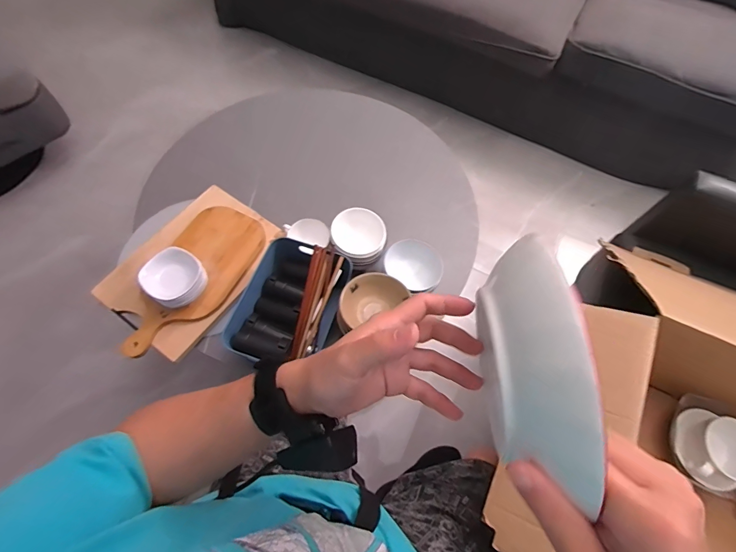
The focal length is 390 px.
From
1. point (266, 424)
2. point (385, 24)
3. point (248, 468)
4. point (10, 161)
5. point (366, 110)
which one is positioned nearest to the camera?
point (266, 424)

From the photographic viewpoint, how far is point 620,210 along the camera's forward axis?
4.896 ft

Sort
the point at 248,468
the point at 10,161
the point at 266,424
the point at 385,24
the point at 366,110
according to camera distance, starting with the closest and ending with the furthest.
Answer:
the point at 266,424, the point at 248,468, the point at 366,110, the point at 10,161, the point at 385,24

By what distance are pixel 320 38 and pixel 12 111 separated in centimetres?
126.9

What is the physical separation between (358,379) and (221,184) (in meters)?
0.849

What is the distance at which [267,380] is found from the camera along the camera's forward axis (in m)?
0.300

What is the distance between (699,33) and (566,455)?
6.115 feet

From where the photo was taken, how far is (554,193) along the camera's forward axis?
5.105ft

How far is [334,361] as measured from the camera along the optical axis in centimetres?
25.8

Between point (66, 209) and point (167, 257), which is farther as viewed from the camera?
point (66, 209)

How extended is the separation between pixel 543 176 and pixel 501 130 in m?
0.300

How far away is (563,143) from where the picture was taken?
1.633m

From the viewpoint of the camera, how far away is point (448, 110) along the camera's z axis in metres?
1.754

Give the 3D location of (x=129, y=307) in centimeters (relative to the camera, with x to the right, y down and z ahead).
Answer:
(-48.1, 6.4, 77.8)

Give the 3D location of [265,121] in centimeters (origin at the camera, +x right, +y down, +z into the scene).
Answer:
(-25.6, -38.5, 95.8)

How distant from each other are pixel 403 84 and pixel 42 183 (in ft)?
5.131

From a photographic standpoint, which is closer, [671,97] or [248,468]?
[248,468]

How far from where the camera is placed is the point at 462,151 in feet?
5.232

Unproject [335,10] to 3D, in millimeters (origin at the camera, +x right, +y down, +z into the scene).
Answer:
(-148, -1221, 1768)

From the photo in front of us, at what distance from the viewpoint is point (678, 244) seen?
949 millimetres

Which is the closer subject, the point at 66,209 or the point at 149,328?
the point at 149,328

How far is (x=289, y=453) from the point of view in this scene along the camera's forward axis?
1.077ft

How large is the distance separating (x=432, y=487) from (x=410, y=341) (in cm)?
52.0
